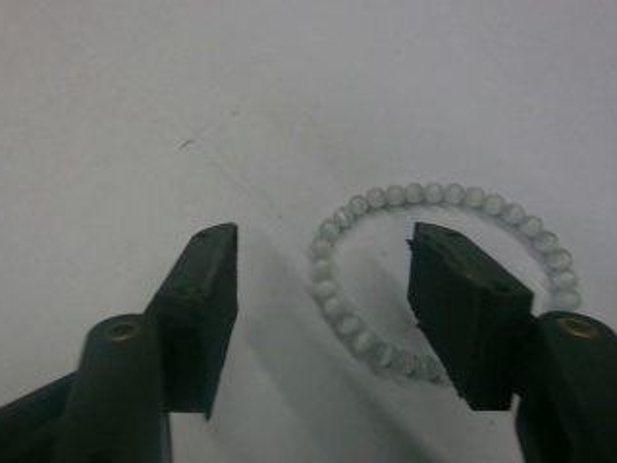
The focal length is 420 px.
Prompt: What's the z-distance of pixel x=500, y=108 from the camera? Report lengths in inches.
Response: about 5.6 in

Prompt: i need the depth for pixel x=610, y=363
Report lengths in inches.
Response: about 2.3 in

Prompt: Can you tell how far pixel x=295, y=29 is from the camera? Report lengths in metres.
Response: about 0.158 m

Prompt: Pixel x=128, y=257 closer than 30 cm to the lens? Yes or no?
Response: yes

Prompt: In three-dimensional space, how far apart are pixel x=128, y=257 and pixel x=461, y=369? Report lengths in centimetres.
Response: about 9.7 cm

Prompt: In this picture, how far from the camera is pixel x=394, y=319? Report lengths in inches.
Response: about 4.6 in

